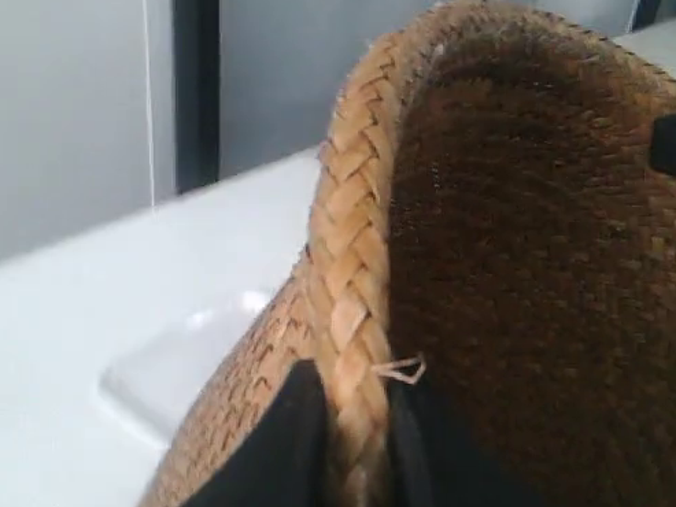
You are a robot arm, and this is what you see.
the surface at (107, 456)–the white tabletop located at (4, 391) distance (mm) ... 119
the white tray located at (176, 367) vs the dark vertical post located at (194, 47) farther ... dark vertical post
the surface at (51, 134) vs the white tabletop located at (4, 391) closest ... white tabletop located at (4, 391)
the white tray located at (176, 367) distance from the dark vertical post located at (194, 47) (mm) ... 629
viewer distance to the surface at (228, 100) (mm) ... 1226
